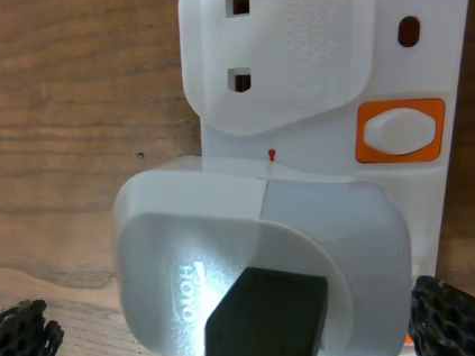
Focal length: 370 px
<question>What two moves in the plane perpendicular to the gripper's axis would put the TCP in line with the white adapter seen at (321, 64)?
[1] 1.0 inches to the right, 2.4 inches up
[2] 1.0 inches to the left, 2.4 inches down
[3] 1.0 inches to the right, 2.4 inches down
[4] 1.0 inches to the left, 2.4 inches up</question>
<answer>[1] 1.0 inches to the right, 2.4 inches up</answer>
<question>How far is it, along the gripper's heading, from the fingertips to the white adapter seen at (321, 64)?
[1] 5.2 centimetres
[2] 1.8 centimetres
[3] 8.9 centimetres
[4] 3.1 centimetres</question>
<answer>[2] 1.8 centimetres</answer>
